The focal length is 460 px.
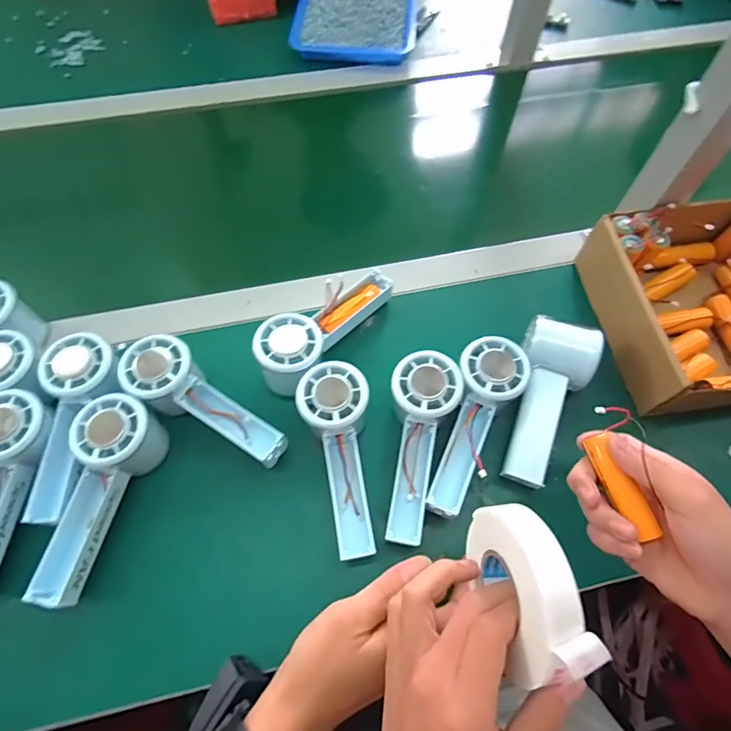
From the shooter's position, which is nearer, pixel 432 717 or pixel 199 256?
pixel 432 717

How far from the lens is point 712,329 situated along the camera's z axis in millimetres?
462

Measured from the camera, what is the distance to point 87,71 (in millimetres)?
646

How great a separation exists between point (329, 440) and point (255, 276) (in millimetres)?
856

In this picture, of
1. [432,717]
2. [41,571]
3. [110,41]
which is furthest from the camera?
[110,41]

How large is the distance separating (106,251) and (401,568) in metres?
0.955

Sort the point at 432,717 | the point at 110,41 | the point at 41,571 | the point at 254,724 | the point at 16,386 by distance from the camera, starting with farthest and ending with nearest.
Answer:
1. the point at 110,41
2. the point at 16,386
3. the point at 41,571
4. the point at 254,724
5. the point at 432,717

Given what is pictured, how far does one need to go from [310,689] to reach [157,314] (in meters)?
0.363

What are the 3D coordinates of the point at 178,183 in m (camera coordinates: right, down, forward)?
(-0.412, -0.403, 1.010)

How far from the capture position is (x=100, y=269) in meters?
0.978

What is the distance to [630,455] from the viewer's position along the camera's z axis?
30.2 cm

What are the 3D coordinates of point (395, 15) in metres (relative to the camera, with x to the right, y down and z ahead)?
(0.044, -0.526, 0.675)

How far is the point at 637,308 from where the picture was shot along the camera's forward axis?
398 millimetres

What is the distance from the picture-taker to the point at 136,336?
46.7 centimetres

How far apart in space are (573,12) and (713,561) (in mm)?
832

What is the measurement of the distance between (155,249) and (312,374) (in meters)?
0.824

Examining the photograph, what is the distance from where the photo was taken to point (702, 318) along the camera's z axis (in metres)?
0.452

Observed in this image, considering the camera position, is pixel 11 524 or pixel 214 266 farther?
pixel 214 266

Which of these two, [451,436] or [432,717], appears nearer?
[432,717]

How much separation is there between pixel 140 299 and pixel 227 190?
1.045 feet

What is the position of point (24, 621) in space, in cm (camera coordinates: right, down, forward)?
(-28.2, 21.1, 39.7)

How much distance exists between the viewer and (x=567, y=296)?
0.490 meters

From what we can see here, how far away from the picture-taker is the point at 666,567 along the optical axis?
0.303 meters
